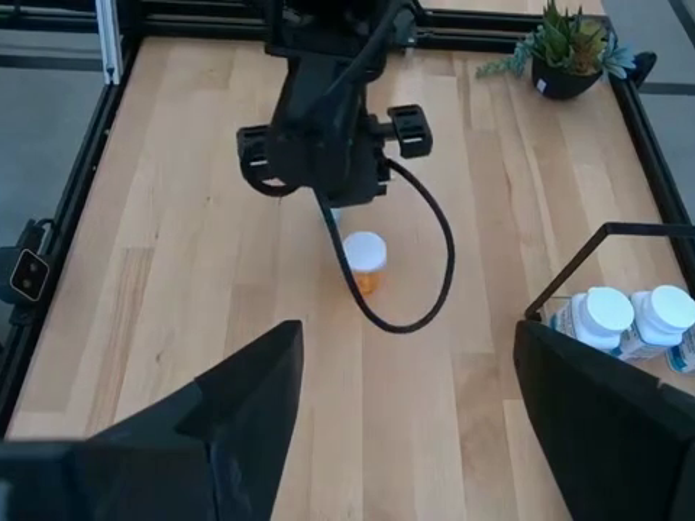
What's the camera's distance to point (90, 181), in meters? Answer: 0.590 m
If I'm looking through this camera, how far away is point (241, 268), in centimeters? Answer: 53.3 cm
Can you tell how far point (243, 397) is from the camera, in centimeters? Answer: 6.9 cm
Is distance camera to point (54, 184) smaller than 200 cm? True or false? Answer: true
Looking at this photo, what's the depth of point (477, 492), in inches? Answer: 16.8 in
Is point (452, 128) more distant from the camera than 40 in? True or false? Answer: false
